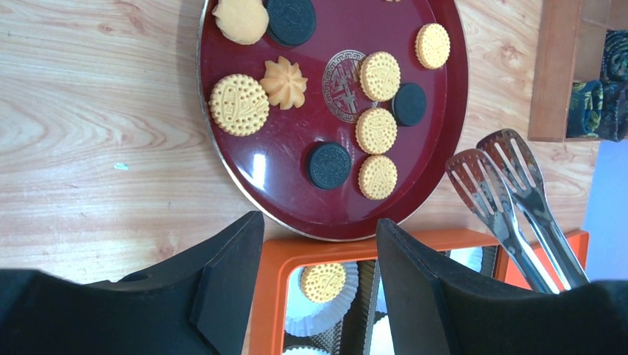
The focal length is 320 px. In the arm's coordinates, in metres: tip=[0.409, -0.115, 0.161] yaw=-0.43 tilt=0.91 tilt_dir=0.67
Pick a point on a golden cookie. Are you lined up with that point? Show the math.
Golden cookie: pixel (238, 99)
Spot straight below the gripper: (242, 190)
Error right in the picture ≈ -0.001 m
Error up in the picture ≈ 0.072 m
Picture right, in the arm's axes = (cos(yaw), sin(yaw)) = (cos(-0.43), sin(-0.43)) = (0.909, -0.417)
Picture up, in the arm's axes = (-sin(yaw), cos(yaw)) = (0.417, 0.909)
Move = error right × picture right + error up × picture up = -0.001 × (0.909, -0.417) + 0.072 × (0.417, 0.909) = (0.029, 0.066) m
New position = tip + move = (0.409, -0.115) + (0.029, 0.066) = (0.438, -0.049) m
Distance to move = √(0.029² + 0.066²) = 0.072 m
Lined up (within 0.02 m)? 0.072 ≥ 0.02, so no
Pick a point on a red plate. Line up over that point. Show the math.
Red plate: pixel (363, 26)
Spot straight below the gripper: (242, 190)
Error right in the picture ≈ 0.125 m
Error up in the picture ≈ 0.156 m
Picture right, in the arm's axes = (cos(yaw), sin(yaw)) = (cos(-0.43), sin(-0.43)) = (0.909, -0.417)
Picture up, in the arm's axes = (-sin(yaw), cos(yaw)) = (0.417, 0.909)
Move = error right × picture right + error up × picture up = 0.125 × (0.909, -0.417) + 0.156 × (0.417, 0.909) = (0.179, 0.090) m
New position = tip + move = (0.409, -0.115) + (0.179, 0.090) = (0.588, -0.025) m
Distance to move = √(0.179² + 0.090²) = 0.200 m
Lined up to begin with (within 0.02 m)? 0.200 ≥ 0.02, so no
